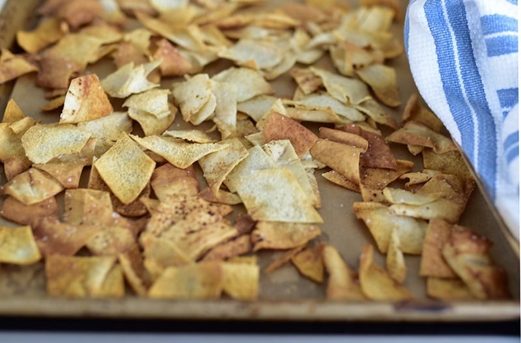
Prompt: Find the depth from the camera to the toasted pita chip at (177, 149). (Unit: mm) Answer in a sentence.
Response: The toasted pita chip at (177, 149) lies at roughly 602 mm from the camera.

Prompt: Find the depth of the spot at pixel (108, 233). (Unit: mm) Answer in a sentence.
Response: The spot at pixel (108, 233) lies at roughly 550 mm from the camera.

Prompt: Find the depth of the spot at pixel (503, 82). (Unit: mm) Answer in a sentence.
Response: The spot at pixel (503, 82) lies at roughly 571 mm from the camera.

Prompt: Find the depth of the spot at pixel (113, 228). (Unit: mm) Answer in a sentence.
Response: The spot at pixel (113, 228) lies at roughly 553 mm from the camera.

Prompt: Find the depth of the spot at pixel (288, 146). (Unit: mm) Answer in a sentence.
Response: The spot at pixel (288, 146) lies at roughly 605 mm from the camera.

